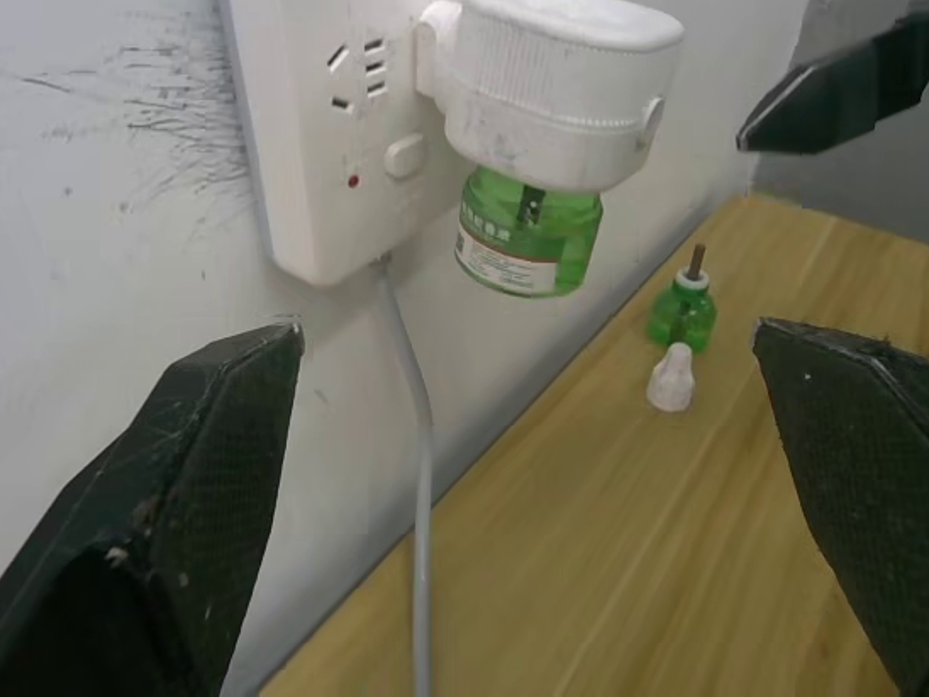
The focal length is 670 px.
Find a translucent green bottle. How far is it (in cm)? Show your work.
Position in the image: (528, 239)
Opposite edges: (459, 222), (591, 254)
Size in pixels = √((591 - 459)² + (254 - 222)²) = 136 px
Physical size ≈ 3.7 cm
Distance from the camera = focal length × physical size / size in pixels = 670 × 3.7 / 136 = 18.2 cm
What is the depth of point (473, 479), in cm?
31.9
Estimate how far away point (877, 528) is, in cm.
7.3
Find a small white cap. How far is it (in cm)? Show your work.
Position in the image: (670, 392)
Opposite edges: (671, 346), (671, 412)
Size in pixels = 412 - 346 = 66 px
Physical size ≈ 3.6 cm
Distance from the camera = focal length × physical size / size in pixels = 670 × 3.6 / 66 = 36.5 cm
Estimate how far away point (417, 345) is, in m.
0.286
